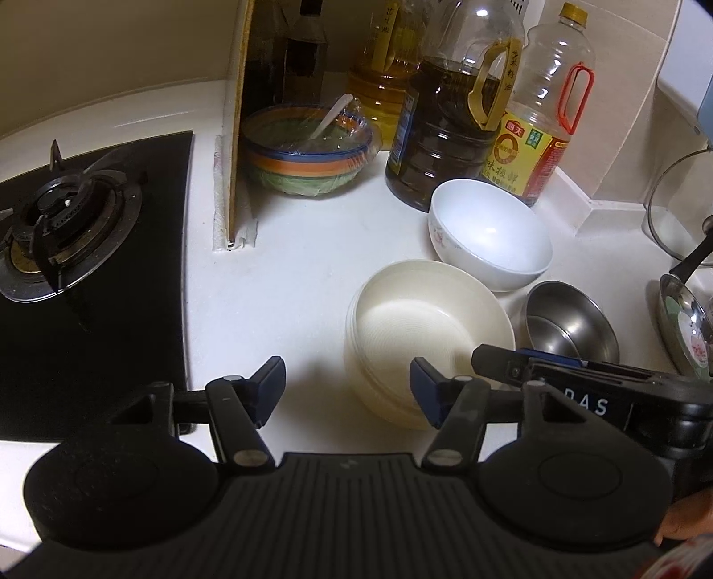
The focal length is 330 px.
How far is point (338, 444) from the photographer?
19.8 centimetres

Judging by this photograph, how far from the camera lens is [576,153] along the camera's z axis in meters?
0.372

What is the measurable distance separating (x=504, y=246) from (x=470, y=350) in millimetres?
123

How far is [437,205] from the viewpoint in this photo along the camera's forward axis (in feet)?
0.932

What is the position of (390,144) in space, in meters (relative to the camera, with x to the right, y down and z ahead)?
(0.058, -0.189, 0.426)

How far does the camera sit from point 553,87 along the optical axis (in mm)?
286

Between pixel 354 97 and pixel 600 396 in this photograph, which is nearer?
pixel 600 396

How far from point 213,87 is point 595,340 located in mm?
615

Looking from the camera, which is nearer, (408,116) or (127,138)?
(408,116)

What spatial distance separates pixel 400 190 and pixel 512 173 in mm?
155

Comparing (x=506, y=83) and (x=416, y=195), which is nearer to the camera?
(x=506, y=83)

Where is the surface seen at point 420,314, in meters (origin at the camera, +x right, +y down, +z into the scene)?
(0.061, 0.026, 0.271)

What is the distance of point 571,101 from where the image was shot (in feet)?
0.949

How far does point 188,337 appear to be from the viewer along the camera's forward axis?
22.8cm

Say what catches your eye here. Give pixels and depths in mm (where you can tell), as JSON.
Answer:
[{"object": "cream bowl", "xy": [428, 330], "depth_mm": 263}, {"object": "gas burner", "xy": [67, 223], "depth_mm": 226}, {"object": "white counter", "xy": [290, 276], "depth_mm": 279}, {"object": "ladle", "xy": [686, 321]}, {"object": "steel bowl", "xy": [571, 321], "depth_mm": 267}, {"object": "white bowl", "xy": [490, 236], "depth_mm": 315}]

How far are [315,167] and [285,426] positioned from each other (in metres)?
0.224

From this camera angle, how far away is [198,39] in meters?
0.376

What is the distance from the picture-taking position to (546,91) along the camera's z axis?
29.2 cm
